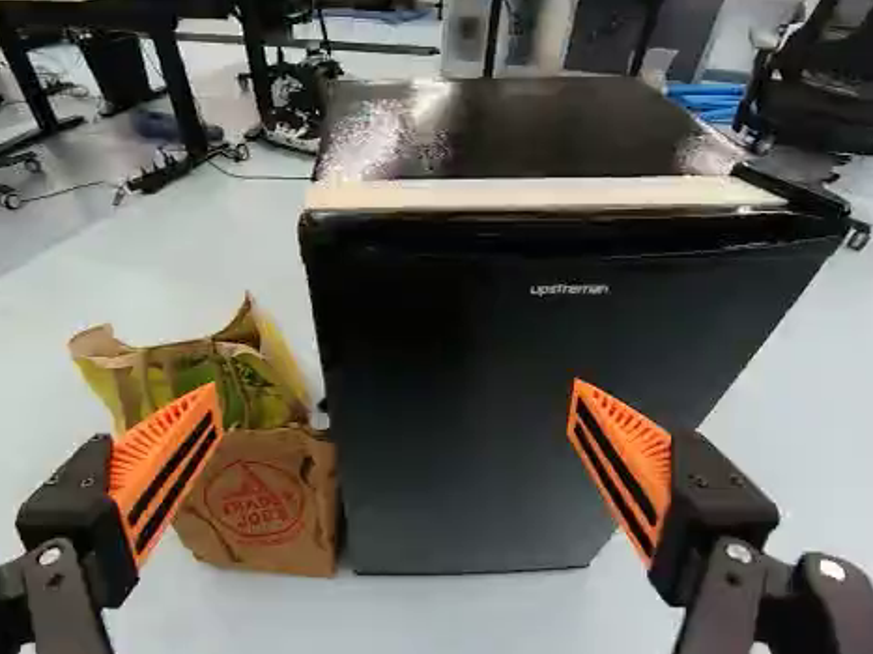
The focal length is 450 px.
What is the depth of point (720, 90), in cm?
262.9
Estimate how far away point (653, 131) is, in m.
0.497
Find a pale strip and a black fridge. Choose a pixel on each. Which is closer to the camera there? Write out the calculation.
Pale strip: pixel (550, 195), depth ≈ 38.9 cm
Black fridge: pixel (466, 393), depth ≈ 48.0 cm
Depths: 38.9 < 48.0
Answer: pale strip
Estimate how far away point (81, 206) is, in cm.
196.5
